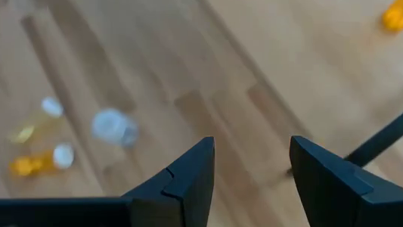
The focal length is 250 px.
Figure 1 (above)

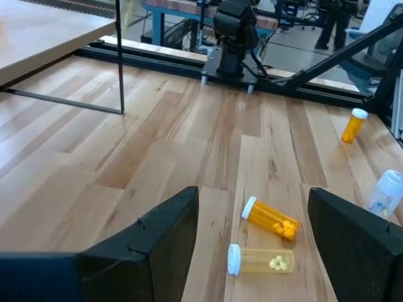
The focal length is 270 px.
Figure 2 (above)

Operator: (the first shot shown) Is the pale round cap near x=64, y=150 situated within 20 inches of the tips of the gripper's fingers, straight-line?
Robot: Yes
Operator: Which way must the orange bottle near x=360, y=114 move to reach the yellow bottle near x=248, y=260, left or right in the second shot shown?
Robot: Left
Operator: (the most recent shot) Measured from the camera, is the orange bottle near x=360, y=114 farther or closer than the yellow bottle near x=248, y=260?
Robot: Farther
